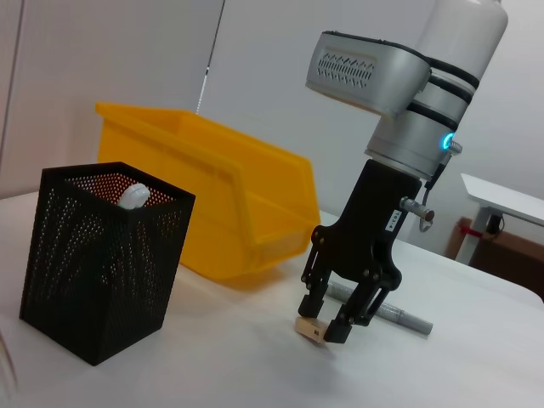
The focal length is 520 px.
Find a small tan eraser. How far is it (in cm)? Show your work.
Position in the image: (308, 326)
Opposite edges: (309, 339), (311, 318)
Size in the image = sqrt((311 - 309)^2 + (339 - 318)^2) = 21 px
Actual size ≈ 1.7 cm
Depth = focal length * actual size / size in the image = 520 * 1.7 / 21 = 42.1 cm
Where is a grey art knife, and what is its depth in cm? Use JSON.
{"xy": [399, 317], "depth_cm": 52.3}
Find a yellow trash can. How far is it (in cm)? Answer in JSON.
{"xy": [213, 213], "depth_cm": 47.4}
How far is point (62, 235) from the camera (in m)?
0.33
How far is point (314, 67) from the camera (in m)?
0.37
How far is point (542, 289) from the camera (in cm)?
233.8
